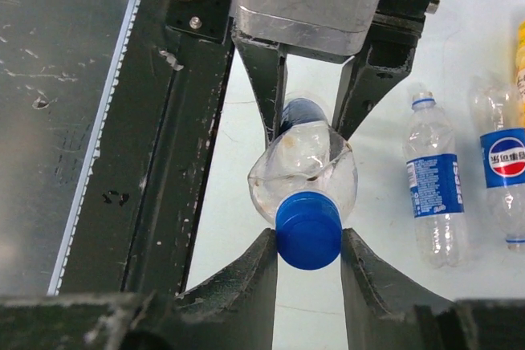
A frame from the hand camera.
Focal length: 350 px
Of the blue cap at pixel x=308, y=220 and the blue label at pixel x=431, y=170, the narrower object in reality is the blue cap.
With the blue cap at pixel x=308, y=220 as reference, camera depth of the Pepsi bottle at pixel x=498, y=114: farther.
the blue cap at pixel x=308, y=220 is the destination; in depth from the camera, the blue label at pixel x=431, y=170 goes closer
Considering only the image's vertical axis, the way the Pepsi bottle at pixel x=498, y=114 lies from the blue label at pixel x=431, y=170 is up.
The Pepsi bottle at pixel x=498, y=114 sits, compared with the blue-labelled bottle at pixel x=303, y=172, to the right in the photo.
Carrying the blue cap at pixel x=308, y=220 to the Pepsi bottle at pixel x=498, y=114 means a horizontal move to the right in the frame.
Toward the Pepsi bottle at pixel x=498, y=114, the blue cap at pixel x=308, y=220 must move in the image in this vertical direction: up.
